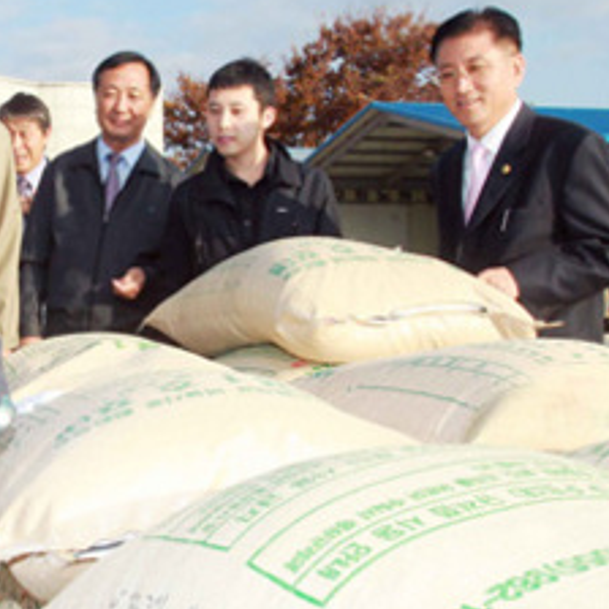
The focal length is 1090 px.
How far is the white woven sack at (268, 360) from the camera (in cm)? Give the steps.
Edge pixels: (212, 358), (323, 366)
Actual span ≈ 26.9 cm
Apparent span = sqrt((323 - 212)^2 + (366 - 358)^2) = 111 px
Depth = focal length * actual span / apparent span = 1090 * 26.9 / 111 = 264.2 cm
